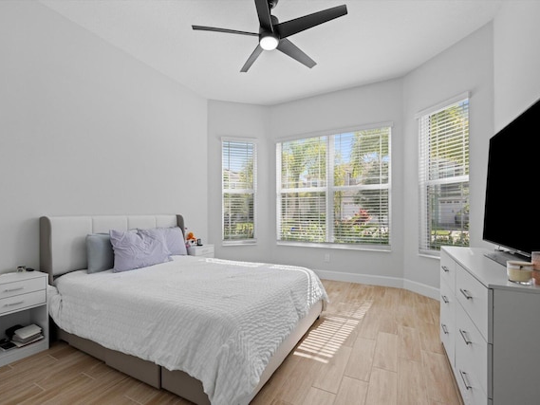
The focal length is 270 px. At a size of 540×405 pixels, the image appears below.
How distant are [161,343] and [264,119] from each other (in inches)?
163

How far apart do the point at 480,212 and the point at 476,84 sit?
4.49 ft

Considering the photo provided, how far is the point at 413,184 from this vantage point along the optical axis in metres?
3.84

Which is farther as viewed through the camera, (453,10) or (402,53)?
(402,53)

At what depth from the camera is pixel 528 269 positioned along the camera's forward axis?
3.93ft

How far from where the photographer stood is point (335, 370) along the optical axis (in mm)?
1990

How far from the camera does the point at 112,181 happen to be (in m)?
3.07

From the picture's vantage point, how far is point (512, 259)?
171 cm

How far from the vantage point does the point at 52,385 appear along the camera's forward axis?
5.72 ft

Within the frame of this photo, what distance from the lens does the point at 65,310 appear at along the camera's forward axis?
2.12 metres

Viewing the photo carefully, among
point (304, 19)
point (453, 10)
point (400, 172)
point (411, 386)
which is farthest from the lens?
point (400, 172)

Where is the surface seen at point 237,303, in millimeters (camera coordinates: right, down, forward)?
(-203, 630, 1693)

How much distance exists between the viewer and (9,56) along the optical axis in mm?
2231

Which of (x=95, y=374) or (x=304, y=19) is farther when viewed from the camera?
(x=304, y=19)

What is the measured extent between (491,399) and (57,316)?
9.26 feet

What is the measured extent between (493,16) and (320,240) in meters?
3.35

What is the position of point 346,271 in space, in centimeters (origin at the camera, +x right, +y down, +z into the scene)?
(120, 109, 436)

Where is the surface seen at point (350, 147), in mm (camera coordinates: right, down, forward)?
(1263, -867, 4376)

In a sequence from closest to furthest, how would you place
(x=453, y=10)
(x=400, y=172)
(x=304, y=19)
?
(x=304, y=19), (x=453, y=10), (x=400, y=172)

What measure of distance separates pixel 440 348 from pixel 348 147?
294 cm

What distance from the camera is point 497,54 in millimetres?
2728

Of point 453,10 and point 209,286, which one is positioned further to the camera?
point 453,10

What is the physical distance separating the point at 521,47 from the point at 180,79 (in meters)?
3.72
